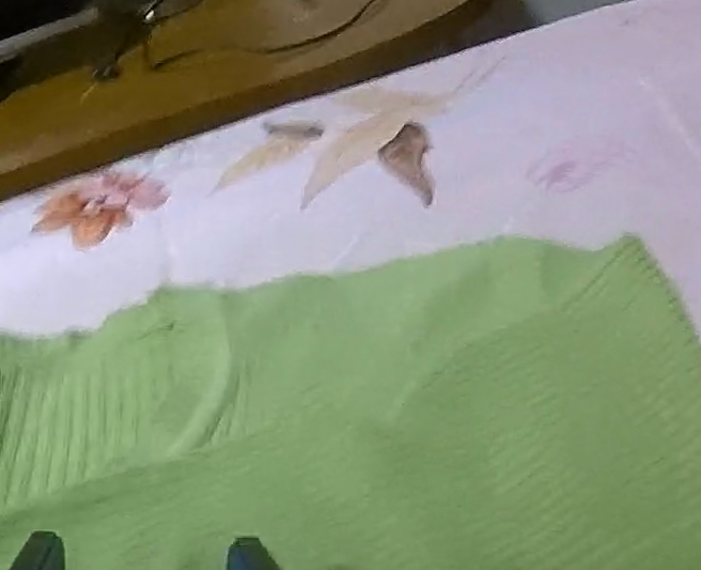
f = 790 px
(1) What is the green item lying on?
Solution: The green item is lying on a pale pinkish sheet with a flower and leaf pattern.
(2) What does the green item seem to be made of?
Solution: Ribbed, stretchy fabric
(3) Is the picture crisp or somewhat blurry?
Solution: Somewhat blurry and soft
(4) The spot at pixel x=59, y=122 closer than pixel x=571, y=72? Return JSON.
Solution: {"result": false}
